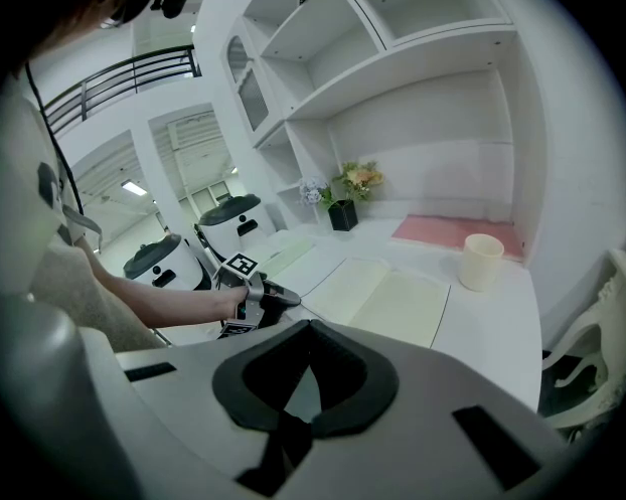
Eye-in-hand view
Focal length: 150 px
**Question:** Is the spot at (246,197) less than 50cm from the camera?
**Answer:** no

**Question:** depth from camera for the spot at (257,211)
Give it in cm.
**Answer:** roughly 112.7cm

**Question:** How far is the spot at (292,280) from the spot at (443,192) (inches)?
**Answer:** roughly 24.2in

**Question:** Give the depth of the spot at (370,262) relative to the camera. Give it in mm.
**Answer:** roughly 423mm

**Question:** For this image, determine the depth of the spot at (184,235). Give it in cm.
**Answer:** roughly 137.9cm

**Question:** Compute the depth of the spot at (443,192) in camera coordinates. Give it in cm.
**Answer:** roughly 43.2cm

